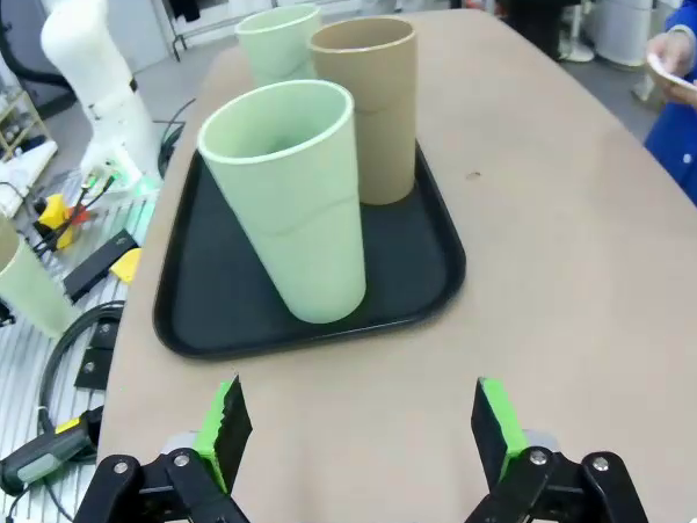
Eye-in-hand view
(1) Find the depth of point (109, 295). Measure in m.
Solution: 0.578 metres
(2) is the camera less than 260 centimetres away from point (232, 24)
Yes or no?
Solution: no
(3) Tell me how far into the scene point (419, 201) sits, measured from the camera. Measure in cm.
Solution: 38.7 centimetres
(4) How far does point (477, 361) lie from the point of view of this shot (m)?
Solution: 0.278 metres
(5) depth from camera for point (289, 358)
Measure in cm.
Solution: 30.3 centimetres
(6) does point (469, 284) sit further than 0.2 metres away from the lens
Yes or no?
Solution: yes
